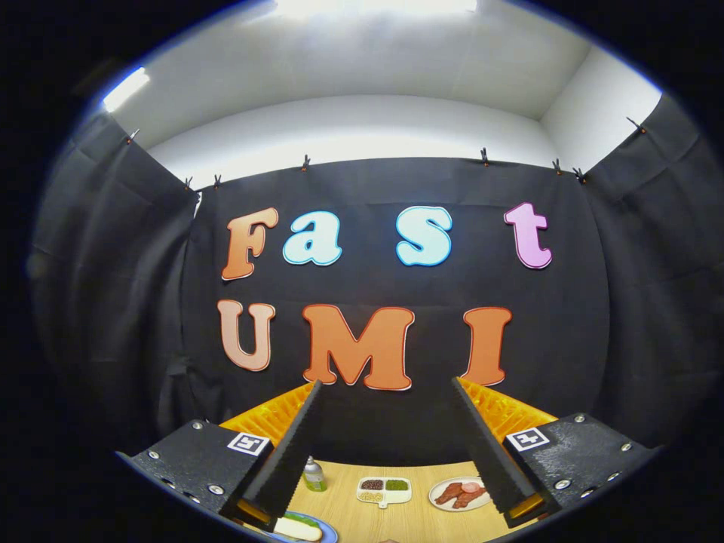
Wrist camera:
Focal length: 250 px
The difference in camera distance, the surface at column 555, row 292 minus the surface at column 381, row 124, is -0.85 meters.
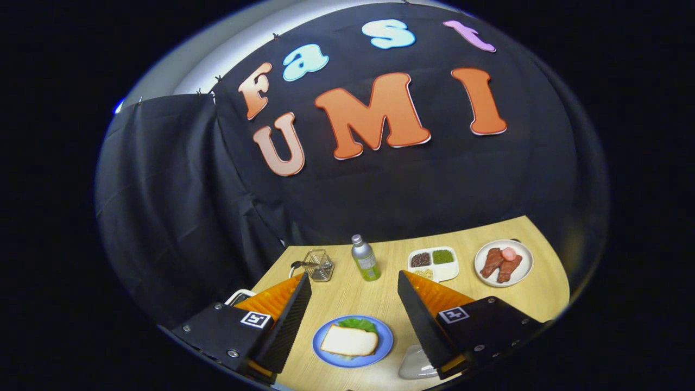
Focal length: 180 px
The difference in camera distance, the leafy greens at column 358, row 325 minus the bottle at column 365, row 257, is -0.14 meters.
